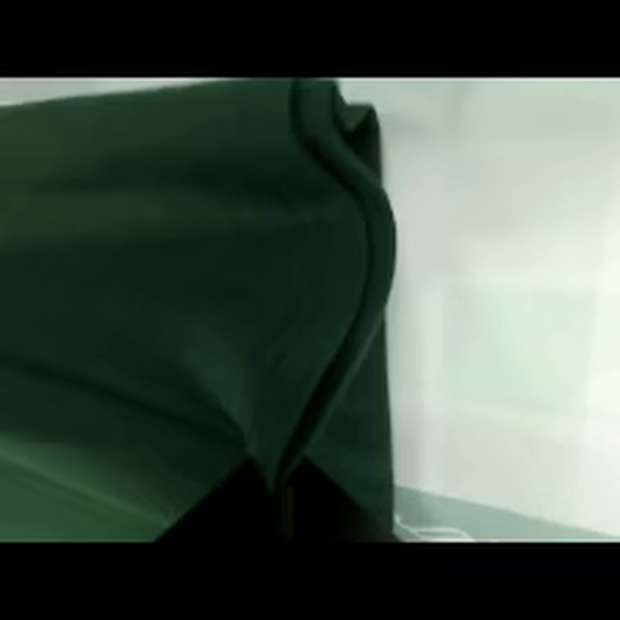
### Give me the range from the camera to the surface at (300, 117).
roughly 7.4 inches

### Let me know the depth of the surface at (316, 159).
roughly 7.6 inches

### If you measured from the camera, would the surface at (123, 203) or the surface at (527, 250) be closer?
the surface at (527, 250)

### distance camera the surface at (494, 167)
roughly 6.7 inches

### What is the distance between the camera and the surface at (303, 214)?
roughly 8.0 inches

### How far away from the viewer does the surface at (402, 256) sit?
roughly 7.7 inches

